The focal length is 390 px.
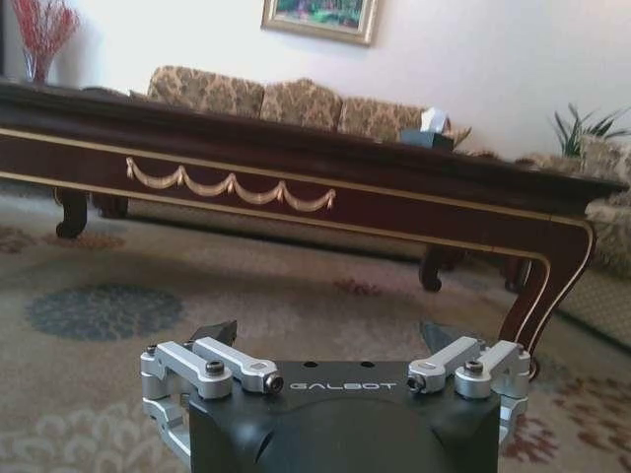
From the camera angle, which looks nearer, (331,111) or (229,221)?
(229,221)

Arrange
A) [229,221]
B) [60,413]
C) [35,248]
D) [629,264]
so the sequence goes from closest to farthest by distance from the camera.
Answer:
1. [60,413]
2. [629,264]
3. [35,248]
4. [229,221]

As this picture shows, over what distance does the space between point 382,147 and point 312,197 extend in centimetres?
18.2

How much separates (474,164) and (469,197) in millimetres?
77

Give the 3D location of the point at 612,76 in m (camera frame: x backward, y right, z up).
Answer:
(-2.819, 2.223, 1.199)

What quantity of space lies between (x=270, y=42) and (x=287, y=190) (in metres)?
2.336

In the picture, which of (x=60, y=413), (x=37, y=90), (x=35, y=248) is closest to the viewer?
(x=60, y=413)

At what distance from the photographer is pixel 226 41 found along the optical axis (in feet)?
9.046

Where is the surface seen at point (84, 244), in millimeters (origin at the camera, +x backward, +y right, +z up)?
(-1496, -883, -23)

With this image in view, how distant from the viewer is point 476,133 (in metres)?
2.875

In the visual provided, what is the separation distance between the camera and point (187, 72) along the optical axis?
2.529 m

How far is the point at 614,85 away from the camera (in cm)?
282.9

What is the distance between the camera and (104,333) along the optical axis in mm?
856

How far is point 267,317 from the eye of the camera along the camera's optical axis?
3.560ft

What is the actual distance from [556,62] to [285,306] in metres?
2.892

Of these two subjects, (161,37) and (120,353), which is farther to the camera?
(161,37)

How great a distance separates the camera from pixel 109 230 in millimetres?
1798

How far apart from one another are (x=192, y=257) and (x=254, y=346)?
30.14 inches

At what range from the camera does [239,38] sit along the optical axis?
9.035 ft

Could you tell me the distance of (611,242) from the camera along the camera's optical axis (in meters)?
1.229

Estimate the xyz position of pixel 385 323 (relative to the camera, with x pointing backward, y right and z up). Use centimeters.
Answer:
(-118.3, 22.7, -26.0)

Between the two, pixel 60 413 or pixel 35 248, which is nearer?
pixel 60 413

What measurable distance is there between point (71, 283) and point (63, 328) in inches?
12.09
